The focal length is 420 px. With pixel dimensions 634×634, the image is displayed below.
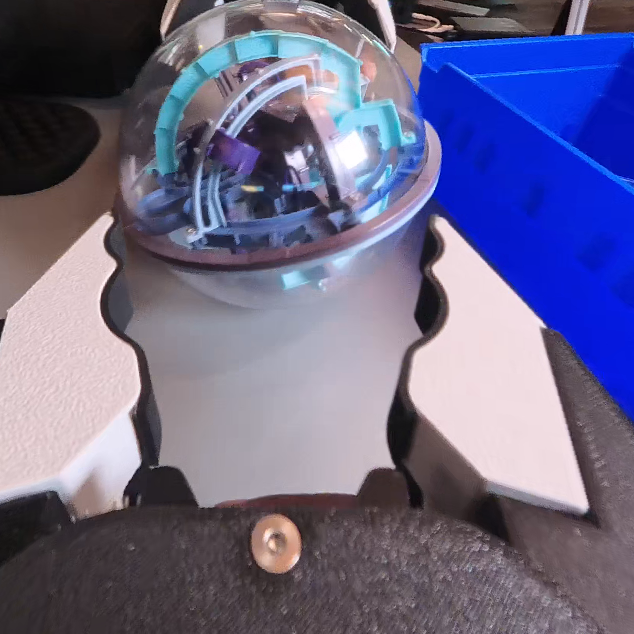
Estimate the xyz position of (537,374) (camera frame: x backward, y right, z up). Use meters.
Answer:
(-0.082, 0.039, -0.009)

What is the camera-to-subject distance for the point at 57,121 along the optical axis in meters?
0.329

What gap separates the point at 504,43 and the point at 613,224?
0.199m

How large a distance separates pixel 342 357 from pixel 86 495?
0.610 ft

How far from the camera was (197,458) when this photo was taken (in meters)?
0.203

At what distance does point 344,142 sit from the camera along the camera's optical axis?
14.5cm

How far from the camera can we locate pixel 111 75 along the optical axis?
36.2cm

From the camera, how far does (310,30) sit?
149mm

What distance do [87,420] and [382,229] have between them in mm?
110

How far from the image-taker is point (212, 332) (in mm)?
244

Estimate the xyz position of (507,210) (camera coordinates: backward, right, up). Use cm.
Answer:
(-27.0, 11.8, 7.0)

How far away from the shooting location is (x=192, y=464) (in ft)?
0.659

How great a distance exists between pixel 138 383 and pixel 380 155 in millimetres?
117

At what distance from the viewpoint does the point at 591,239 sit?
22.2cm

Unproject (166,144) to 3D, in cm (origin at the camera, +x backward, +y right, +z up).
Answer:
(-14.6, -5.7, 6.5)

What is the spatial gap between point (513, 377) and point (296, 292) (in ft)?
0.330

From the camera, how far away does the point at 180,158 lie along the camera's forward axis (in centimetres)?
14.5

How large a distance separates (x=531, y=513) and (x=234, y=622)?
4.1 cm
